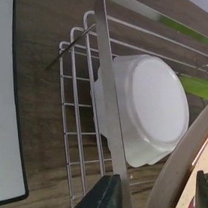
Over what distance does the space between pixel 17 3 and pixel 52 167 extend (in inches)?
7.11

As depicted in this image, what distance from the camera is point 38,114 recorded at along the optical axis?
31.5 cm

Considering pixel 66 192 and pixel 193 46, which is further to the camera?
pixel 193 46

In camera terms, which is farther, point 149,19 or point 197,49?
point 197,49

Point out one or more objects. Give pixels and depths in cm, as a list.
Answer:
- rack (113,89): 23.0 cm
- white scalloped bowl (146,109): 32.2 cm

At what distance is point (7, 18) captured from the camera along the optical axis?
0.297 metres

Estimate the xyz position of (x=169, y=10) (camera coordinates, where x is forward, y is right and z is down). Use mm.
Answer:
(585, 136, -194)

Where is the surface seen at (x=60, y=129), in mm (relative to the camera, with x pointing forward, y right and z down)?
(329, -45, 27)

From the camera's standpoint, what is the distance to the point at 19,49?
1.058 feet

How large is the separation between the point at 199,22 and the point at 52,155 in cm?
52.3

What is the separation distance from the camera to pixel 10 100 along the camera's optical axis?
0.280m

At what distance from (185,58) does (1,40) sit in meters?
0.383

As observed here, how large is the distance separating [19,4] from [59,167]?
0.182m

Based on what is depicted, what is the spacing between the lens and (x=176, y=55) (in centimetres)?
55.2

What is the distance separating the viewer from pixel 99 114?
0.333 meters

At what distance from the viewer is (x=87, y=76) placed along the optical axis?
14.78 inches

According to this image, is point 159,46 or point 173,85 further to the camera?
point 159,46

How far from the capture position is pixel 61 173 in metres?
0.316
